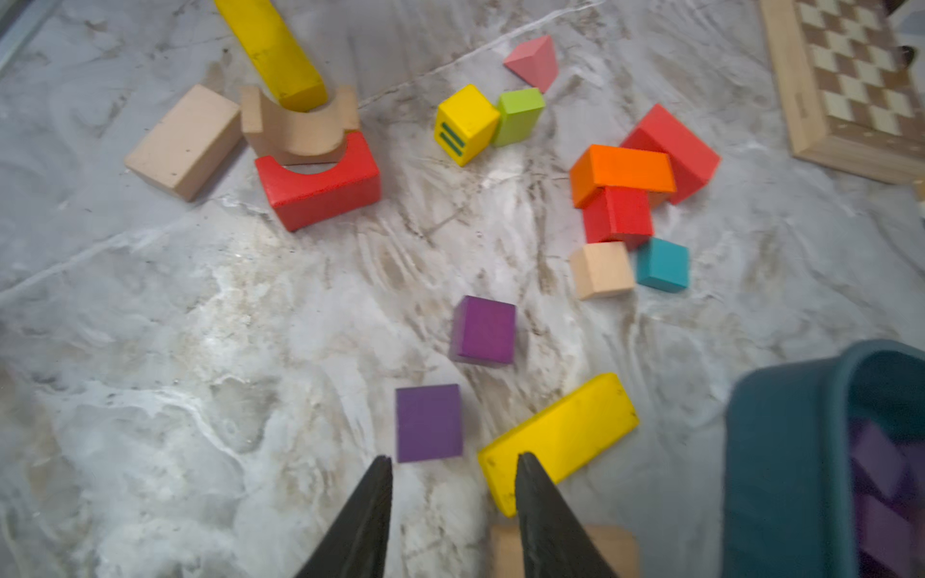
From the wrist camera, does the storage bin at (x=781, y=451) show up left or right of the gripper?
Answer: right
How big is the sideways gap from the hand to the long yellow bar at (x=560, y=435), and which way? No need to be exact.
Answer: right: 5 cm
In the approach direction, what's the distance between the fingertips and the storage bin at (x=781, y=451)? No need to be exact.
Answer: roughly 5 cm
